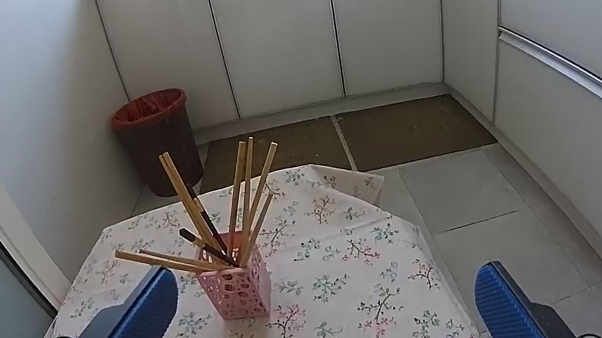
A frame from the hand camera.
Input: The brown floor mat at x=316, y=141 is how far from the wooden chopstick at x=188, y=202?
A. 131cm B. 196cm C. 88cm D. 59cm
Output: C.
